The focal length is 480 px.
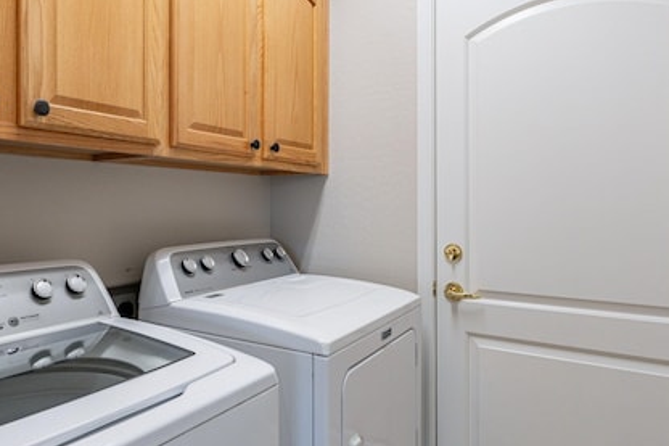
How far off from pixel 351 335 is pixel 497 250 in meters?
0.80

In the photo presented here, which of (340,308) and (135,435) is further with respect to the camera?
(340,308)

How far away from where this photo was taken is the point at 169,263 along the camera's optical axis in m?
1.52

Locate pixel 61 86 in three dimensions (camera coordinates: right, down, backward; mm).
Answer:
(-619, -310, -1013)

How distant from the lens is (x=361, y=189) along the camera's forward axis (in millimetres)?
2081

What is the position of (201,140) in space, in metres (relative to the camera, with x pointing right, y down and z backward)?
(-0.41, -0.25, -1.41)

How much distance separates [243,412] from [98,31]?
36.7 inches

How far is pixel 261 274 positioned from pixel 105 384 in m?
1.04

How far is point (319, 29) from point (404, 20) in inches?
13.8

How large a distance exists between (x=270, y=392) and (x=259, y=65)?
114 centimetres

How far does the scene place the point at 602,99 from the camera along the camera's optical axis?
5.49ft

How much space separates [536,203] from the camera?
5.82 ft

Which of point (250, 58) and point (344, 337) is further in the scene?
point (250, 58)

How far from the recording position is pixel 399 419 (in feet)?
5.22

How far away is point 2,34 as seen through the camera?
92cm

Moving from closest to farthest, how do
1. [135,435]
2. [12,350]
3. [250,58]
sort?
[135,435], [12,350], [250,58]

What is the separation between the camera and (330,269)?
2.15 metres

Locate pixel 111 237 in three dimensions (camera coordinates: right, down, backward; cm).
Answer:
(-76, 5, -155)

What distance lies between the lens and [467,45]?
1860mm

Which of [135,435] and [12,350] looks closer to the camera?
[135,435]

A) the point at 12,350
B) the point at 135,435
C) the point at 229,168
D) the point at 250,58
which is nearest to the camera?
the point at 135,435

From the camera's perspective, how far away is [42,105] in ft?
3.16

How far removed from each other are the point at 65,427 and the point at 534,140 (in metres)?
1.65
